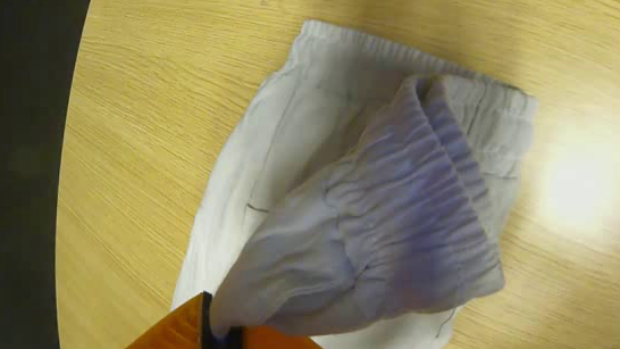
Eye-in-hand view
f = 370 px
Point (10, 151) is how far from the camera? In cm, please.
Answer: 30.6 cm
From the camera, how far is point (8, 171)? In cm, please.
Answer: 31.1 cm
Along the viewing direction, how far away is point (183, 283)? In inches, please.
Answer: 10.8 in
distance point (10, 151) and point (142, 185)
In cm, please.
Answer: 18.6 cm
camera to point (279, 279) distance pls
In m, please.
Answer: 0.133 m
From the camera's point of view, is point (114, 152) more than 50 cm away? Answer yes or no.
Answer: no
